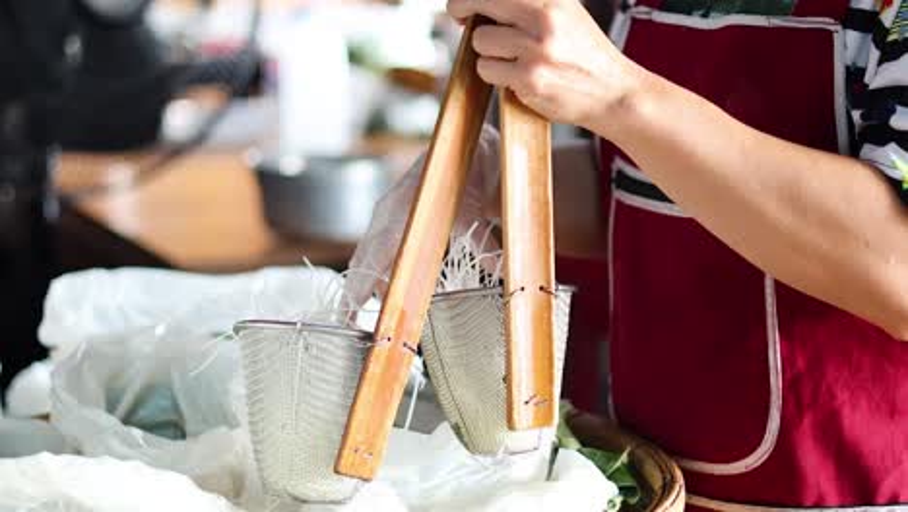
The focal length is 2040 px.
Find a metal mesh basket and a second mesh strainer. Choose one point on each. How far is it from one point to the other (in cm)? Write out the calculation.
Metal mesh basket: at (301, 404), depth ≈ 160.8 cm
Second mesh strainer: at (482, 367), depth ≈ 166.1 cm
Difference across the image ≈ 14.5 cm
Depth difference = 166.1 − 160.8 = 5.3 cm
Straight-line distance = √(difference across the image² + depth difference²) = √(14.5² + 5.3²) = 15.4 cm
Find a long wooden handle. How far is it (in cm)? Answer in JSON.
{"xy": [416, 268], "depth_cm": 156.9}
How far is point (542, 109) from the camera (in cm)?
158.6
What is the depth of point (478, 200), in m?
1.872
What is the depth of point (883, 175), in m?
1.610
